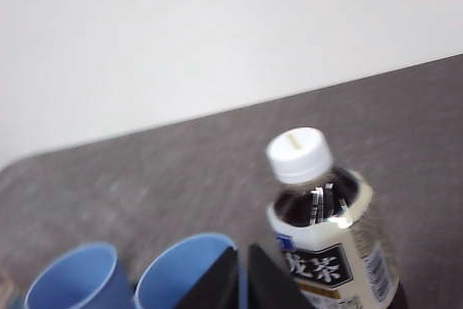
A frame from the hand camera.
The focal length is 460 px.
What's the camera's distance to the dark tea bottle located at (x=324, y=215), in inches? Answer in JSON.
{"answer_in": 9.5}

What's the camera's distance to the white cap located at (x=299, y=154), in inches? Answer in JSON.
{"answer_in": 9.5}

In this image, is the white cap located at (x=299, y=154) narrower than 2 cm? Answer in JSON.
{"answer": false}

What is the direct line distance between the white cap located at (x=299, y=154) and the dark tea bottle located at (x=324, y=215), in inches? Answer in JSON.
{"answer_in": 1.4}

